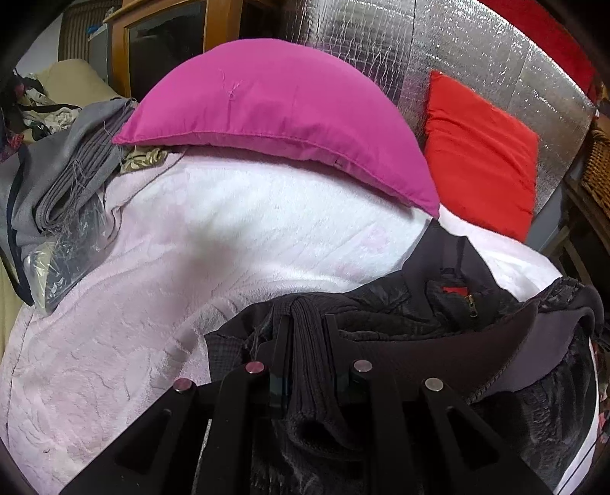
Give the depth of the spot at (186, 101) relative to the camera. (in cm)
18.1 cm
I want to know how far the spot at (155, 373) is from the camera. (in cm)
15.6 cm
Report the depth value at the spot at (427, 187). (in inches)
8.4 in
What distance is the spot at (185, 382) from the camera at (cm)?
6.6 cm
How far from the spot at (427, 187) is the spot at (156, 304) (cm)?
31.1 cm
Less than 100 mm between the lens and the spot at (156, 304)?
Nope
